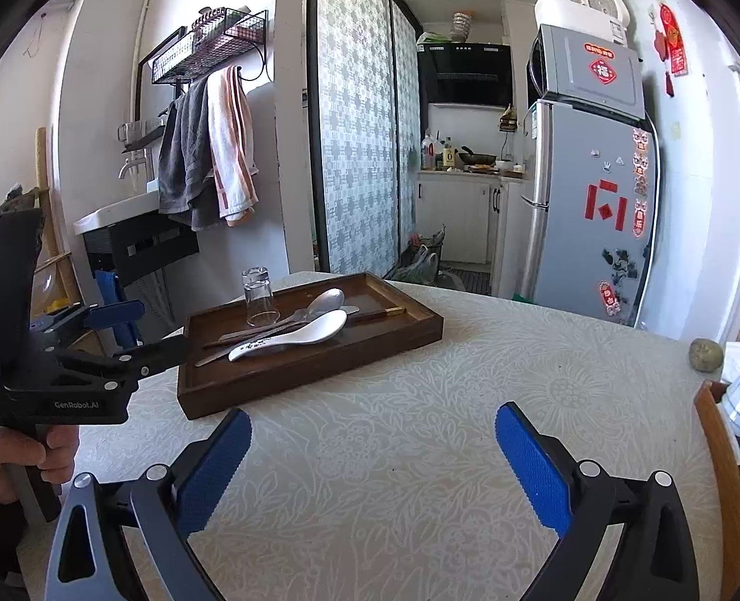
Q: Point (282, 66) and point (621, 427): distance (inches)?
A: I get 37.4 inches.
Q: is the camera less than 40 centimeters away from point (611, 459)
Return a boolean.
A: true
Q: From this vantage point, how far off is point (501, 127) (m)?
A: 1.799 meters or so.
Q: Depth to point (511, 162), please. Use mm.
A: Point (511, 162) sits about 1736 millimeters away.
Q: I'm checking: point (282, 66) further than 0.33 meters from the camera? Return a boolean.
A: true
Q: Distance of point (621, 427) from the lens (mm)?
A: Looks like 180 millimeters.
